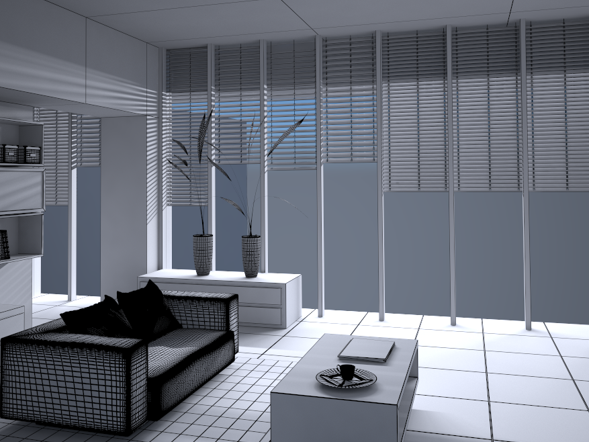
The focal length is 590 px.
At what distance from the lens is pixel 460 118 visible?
6.07m

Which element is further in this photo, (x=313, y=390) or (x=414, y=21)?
(x=414, y=21)

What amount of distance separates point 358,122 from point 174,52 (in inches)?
98.9

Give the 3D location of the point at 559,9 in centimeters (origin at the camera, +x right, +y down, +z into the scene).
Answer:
(247, -198, 537)

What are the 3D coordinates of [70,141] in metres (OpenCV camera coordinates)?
(-2.79, -0.99, 7.30)

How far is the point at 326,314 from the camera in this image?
21.8 feet

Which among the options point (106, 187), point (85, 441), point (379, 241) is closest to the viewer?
point (85, 441)

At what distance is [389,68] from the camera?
244 inches

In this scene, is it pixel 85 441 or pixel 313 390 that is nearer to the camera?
pixel 313 390

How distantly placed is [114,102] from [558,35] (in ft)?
14.9

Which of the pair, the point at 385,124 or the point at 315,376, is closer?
the point at 315,376

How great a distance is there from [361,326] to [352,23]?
3.06 metres

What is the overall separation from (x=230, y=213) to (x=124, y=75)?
41.8 feet

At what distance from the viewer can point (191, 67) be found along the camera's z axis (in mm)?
6875

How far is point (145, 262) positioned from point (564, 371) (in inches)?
171

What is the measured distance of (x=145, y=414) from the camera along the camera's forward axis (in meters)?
3.57

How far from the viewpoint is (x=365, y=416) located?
3022 millimetres

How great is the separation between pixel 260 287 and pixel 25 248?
2.28 metres

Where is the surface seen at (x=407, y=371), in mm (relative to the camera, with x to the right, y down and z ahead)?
(639, 847, 3458)

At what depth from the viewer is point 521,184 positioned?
5950mm

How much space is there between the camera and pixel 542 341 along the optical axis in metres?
5.50

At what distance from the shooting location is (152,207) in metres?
6.83

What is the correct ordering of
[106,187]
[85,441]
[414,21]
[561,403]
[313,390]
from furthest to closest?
1. [106,187]
2. [414,21]
3. [561,403]
4. [85,441]
5. [313,390]
